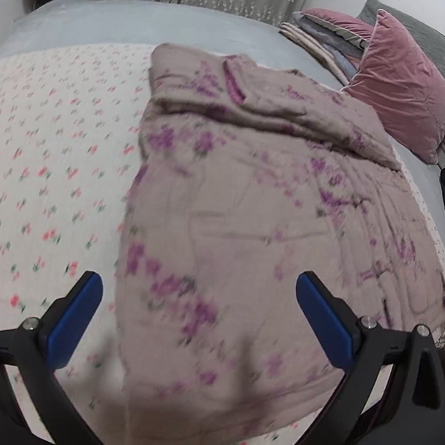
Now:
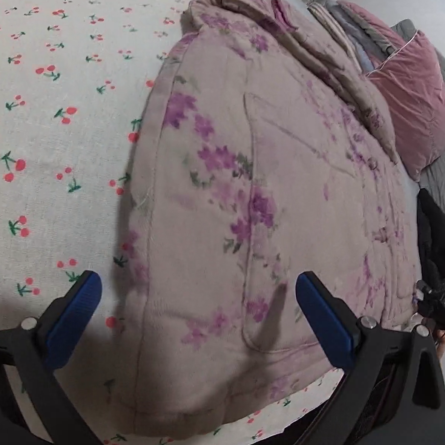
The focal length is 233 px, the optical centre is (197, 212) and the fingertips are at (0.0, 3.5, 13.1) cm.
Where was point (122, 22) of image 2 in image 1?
[91, 169]
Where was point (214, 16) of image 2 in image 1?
[160, 133]
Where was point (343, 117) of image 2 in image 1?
[314, 167]
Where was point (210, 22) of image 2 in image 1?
[156, 146]
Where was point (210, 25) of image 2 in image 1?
[155, 151]
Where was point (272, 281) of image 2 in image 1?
[218, 359]
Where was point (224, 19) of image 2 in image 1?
[170, 131]
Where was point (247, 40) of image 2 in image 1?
[190, 151]
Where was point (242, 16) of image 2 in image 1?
[187, 116]
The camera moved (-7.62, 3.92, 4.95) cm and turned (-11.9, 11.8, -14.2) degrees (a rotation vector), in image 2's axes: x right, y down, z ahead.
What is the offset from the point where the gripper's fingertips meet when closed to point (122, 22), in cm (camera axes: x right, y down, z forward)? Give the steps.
Match in image 1: (91, 169)
Lens distortion: too large to triangulate
Depth by eye ≈ 14.5 cm
Right of the camera ≈ -6.5 cm
Down from the camera ≈ -16.6 cm
Offset = (right, down, depth) - fingertips = (-6.5, -16.6, 14.5) - (0.0, 3.5, 13.1) = (-6.5, -20.1, 1.4) cm
If I closed now, would that point be between the fingertips? no
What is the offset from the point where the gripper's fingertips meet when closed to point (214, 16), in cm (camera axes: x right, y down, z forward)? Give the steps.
Match in image 1: (160, 133)
Lens distortion: too large to triangulate
Depth by eye ≈ 16.5 cm
Right of the camera ≈ 1.7 cm
Down from the camera ≈ -19.0 cm
Offset = (right, down, depth) - fingertips = (1.7, -19.0, 16.5) - (0.0, 3.5, 13.1) = (1.7, -22.5, 3.4) cm
If I closed now, would that point be between the fingertips? no
